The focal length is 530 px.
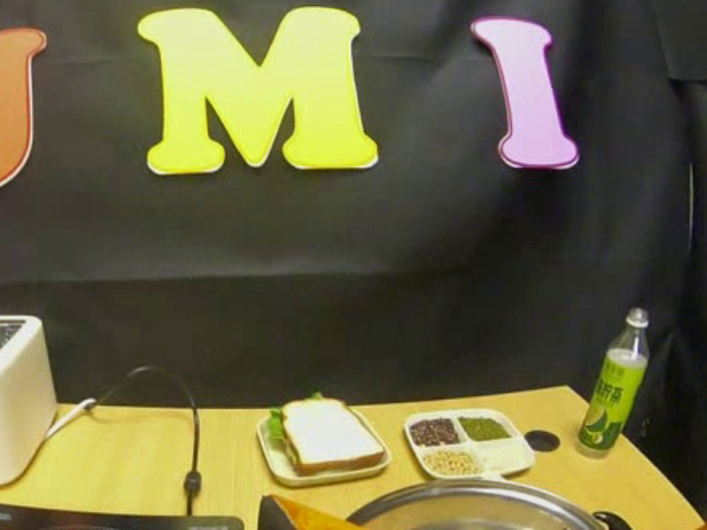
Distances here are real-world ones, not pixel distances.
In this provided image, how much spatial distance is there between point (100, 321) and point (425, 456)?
48.5cm

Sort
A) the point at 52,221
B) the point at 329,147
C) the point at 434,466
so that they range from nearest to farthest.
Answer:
the point at 434,466 < the point at 52,221 < the point at 329,147

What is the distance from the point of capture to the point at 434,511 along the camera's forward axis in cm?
40.2

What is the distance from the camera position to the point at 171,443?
0.549 meters

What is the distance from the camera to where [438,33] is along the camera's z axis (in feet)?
2.408

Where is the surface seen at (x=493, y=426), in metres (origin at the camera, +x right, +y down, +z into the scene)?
(0.198, 0.222, 0.627)

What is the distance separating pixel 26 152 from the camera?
582mm

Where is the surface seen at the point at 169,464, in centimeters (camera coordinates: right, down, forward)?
(-19.0, 25.6, 50.8)

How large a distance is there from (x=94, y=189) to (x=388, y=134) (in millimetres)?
429

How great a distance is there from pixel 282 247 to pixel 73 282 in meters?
0.303

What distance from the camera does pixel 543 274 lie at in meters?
0.851

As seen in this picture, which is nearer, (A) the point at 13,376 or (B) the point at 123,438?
(A) the point at 13,376

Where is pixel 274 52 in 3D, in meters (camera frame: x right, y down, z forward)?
(-0.086, -0.338, 0.669)

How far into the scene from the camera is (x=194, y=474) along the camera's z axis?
477 mm

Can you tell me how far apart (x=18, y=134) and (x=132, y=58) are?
202 mm

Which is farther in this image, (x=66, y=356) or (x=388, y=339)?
(x=388, y=339)

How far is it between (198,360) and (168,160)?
0.328m

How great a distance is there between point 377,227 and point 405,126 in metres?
0.174

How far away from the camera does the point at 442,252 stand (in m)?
0.788

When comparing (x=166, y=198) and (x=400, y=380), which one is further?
(x=400, y=380)

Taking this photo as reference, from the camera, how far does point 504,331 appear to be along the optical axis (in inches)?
33.47

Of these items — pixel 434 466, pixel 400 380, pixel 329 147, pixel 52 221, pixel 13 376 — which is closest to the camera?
pixel 13 376

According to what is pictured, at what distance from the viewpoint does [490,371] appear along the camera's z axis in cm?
86.0
